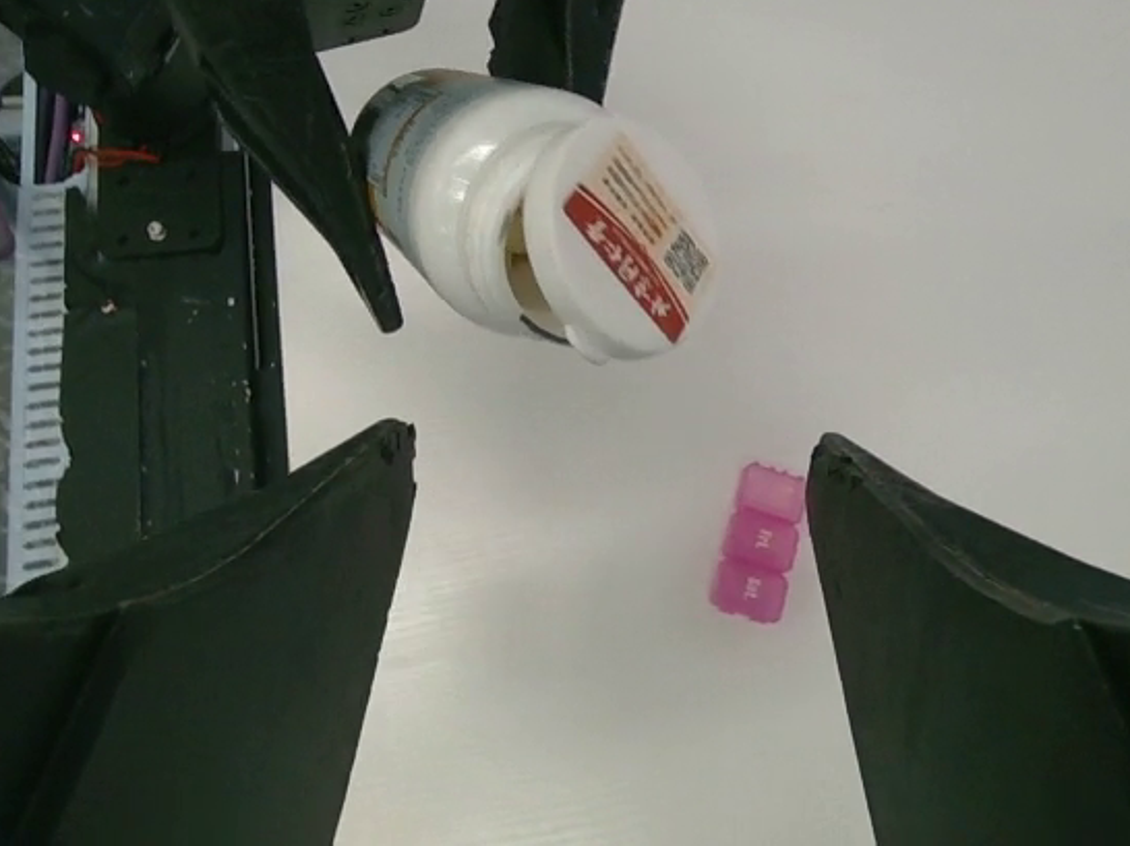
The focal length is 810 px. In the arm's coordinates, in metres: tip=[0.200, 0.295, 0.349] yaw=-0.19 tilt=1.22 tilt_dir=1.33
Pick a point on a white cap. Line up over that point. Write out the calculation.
White cap: at (621, 245)
Spot straight below the gripper: (536, 573)
Error right in the image ≈ -0.002 m
Error up in the image ≈ 0.027 m
Image right, in the arm's axes = (cos(yaw), sin(yaw)) = (cos(-0.19), sin(-0.19)) = (0.982, -0.189)
Image up, in the arm's axes = (-sin(yaw), cos(yaw)) = (0.189, 0.982)
Move = error right × image right + error up × image up = -0.002 × (0.982, -0.189) + 0.027 × (0.189, 0.982) = (0.003, 0.027) m
Target = tip + move = (0.200, 0.295) + (0.003, 0.027) = (0.203, 0.322) m
Length of the move = √(0.003² + 0.027²) = 0.027 m
Already lined up (within 0.02 m)? 0.027 ≥ 0.02, so no
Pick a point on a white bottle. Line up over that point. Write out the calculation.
White bottle: at (551, 220)
Spot straight below the gripper: (536, 573)
Error right in the image ≈ -0.013 m
Error up in the image ≈ 0.027 m
Image right, in the arm's axes = (cos(yaw), sin(yaw)) = (cos(-0.19), sin(-0.19)) = (0.982, -0.189)
Image up, in the arm's axes = (-sin(yaw), cos(yaw)) = (0.189, 0.982)
Move = error right × image right + error up × image up = -0.013 × (0.982, -0.189) + 0.027 × (0.189, 0.982) = (-0.008, 0.029) m
Target = tip + move = (0.200, 0.295) + (-0.008, 0.029) = (0.192, 0.324) m
Length of the move = √((-0.008)² + 0.029²) = 0.030 m
Already lined up (within 0.02 m)? 0.030 ≥ 0.02, so no
